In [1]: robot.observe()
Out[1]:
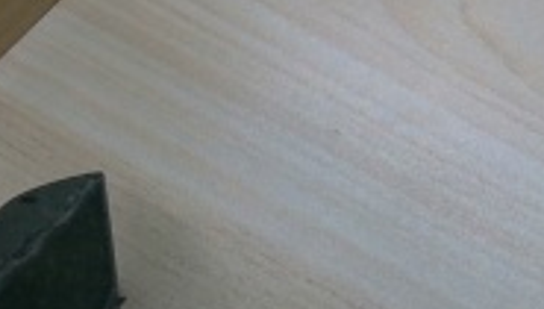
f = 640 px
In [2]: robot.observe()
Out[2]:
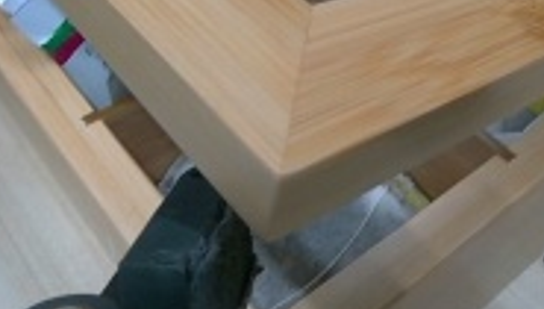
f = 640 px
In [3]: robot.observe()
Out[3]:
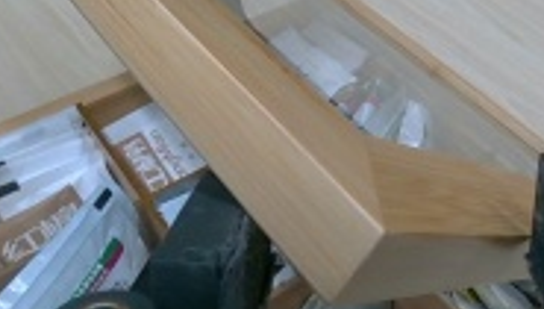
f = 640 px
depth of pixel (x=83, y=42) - 46.8 cm
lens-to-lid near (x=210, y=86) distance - 8.5 cm
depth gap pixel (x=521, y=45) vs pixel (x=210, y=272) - 38.3 cm
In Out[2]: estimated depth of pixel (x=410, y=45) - 8.7 cm
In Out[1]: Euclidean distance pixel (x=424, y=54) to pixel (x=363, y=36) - 1.2 cm
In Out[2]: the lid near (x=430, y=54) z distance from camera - 8.6 cm
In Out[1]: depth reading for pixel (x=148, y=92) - 12.0 cm
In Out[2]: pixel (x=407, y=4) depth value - 9.4 cm
